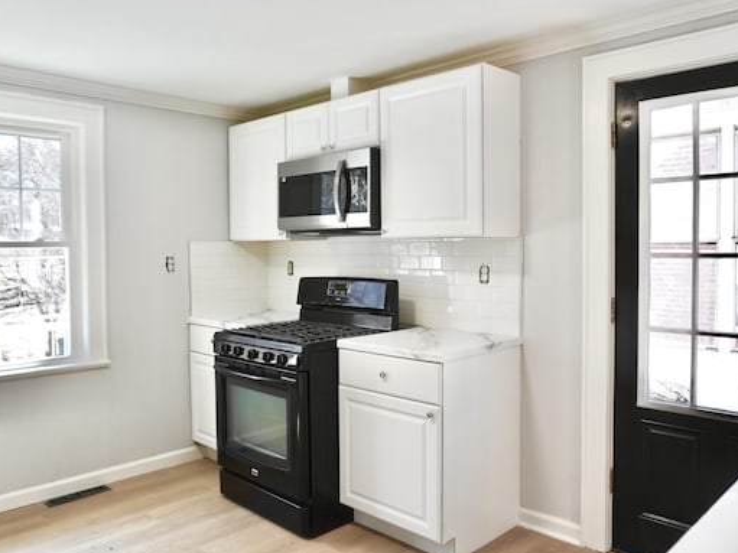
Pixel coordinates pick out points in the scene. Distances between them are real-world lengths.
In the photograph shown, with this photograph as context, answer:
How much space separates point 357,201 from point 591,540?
193cm

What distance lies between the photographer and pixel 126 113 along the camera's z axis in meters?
3.63

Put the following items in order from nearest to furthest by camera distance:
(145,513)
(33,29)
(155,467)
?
(33,29) → (145,513) → (155,467)

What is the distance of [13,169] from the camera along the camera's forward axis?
3289mm

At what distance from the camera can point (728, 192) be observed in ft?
7.92

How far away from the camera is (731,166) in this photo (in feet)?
7.90

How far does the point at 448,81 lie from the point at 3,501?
311 cm

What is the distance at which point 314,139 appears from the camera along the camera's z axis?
3.48 m

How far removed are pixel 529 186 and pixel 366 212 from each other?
2.66ft

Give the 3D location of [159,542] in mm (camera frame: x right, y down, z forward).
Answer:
(-986, 1250, 2881)

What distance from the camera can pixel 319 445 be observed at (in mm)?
2966

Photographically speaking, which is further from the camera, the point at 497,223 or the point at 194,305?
the point at 194,305

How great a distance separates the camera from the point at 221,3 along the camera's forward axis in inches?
92.5

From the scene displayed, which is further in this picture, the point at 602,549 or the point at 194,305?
the point at 194,305

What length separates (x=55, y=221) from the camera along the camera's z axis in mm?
3446

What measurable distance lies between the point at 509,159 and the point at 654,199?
0.65m

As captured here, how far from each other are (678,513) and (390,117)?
2172 millimetres

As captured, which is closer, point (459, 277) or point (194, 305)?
point (459, 277)

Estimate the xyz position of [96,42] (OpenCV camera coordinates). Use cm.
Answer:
(-124, -107, 276)

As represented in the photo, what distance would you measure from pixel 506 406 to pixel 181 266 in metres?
2.22

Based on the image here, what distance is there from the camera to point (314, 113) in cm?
346

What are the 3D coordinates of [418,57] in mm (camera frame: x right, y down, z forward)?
(244, -1094, 3061)

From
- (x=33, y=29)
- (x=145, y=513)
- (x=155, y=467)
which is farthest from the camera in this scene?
(x=155, y=467)
